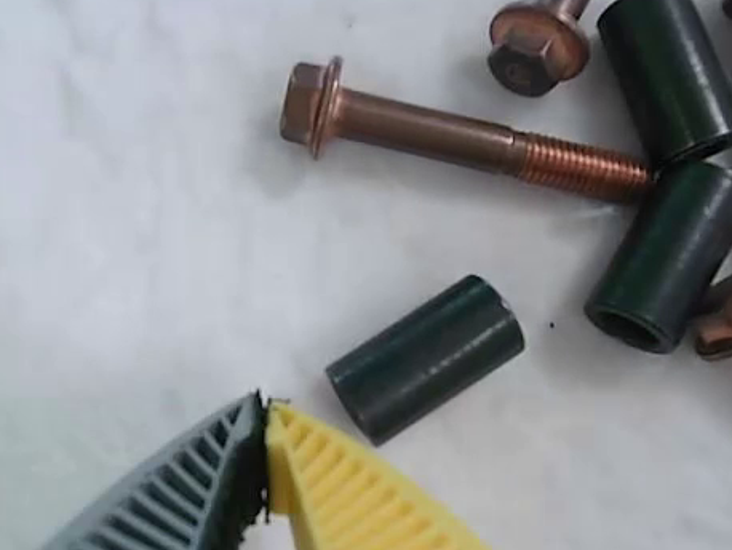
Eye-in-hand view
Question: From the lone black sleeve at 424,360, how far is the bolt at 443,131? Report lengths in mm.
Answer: 47mm.

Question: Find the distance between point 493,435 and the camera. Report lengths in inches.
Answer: 5.9in.

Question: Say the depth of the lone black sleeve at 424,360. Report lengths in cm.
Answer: 14.2cm.

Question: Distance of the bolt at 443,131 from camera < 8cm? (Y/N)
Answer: N.

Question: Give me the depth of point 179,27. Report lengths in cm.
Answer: 16.6cm.

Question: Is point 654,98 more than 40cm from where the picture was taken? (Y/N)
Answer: N.

